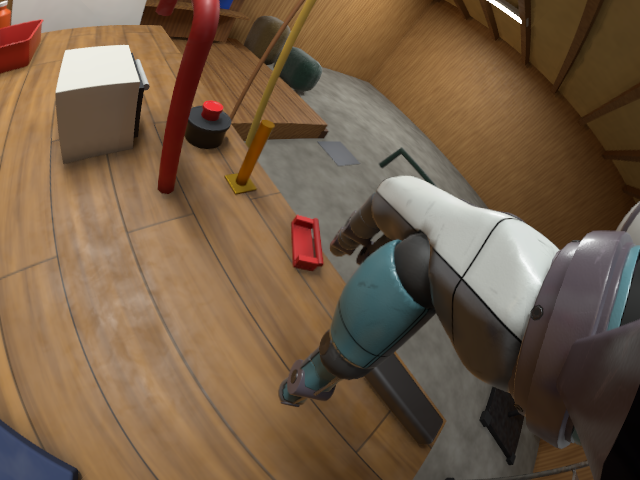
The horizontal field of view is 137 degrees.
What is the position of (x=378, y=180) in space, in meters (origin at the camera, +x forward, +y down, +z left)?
(2.667, -0.615, -0.605)

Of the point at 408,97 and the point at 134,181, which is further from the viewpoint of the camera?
the point at 408,97

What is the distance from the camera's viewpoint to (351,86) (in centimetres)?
461.1

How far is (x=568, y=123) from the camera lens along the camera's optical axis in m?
3.18

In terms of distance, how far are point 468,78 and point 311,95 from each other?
12.125 feet

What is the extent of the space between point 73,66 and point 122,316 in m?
0.47

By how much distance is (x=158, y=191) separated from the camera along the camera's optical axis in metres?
0.43

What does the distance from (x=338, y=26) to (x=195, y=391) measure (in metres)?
5.37

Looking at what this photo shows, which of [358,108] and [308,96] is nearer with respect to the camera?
[308,96]

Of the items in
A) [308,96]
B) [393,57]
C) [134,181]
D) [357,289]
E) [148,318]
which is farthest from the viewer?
[393,57]

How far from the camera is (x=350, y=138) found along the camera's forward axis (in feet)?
9.66

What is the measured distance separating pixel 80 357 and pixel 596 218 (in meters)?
6.57

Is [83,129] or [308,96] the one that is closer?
[83,129]

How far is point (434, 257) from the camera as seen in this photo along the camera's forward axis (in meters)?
0.08

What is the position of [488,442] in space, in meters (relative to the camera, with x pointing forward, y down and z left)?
(1.398, 1.630, -1.356)

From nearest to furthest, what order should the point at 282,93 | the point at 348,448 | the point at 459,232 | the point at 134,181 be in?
1. the point at 459,232
2. the point at 348,448
3. the point at 134,181
4. the point at 282,93

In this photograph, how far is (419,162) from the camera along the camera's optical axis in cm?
382.6

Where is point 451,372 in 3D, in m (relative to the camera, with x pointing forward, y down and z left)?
(1.645, 0.983, -0.976)

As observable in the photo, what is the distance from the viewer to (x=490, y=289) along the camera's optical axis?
2.46 inches

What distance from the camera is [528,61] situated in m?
3.23

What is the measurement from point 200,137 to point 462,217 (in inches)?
22.94

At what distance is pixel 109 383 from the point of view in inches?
9.11

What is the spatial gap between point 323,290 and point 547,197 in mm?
5783
